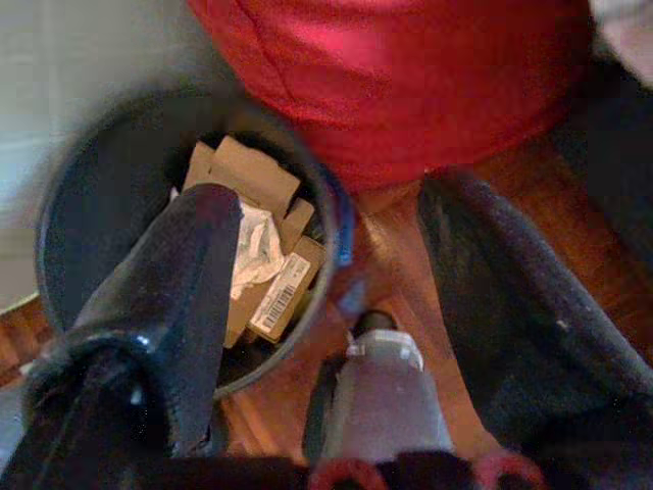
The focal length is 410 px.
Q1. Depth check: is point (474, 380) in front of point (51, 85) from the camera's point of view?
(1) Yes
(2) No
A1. (1)

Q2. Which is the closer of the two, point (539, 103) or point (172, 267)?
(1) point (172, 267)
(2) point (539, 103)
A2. (1)

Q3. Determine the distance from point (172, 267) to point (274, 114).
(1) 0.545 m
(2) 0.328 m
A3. (2)

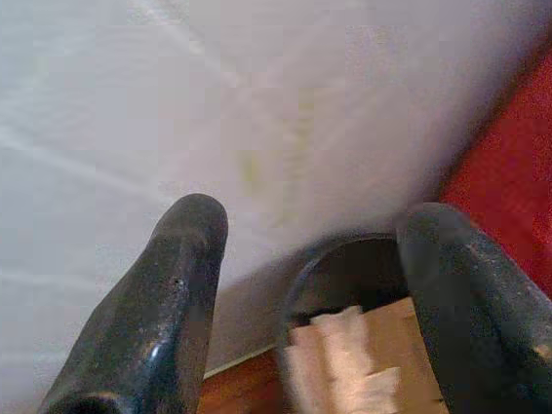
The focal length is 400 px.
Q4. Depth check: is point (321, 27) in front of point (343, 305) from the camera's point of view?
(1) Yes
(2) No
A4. (1)

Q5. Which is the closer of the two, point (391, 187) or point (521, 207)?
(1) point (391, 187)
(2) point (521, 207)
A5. (2)

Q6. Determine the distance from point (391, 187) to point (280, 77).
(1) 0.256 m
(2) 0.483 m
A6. (1)

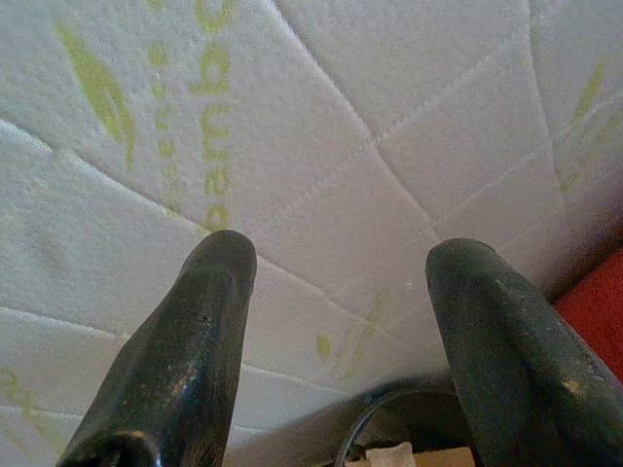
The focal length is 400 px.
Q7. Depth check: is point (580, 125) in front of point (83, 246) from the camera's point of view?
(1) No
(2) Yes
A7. (1)

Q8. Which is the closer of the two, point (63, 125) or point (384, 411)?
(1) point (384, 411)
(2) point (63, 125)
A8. (2)

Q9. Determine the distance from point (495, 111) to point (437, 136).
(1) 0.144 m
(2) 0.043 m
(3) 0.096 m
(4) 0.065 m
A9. (2)

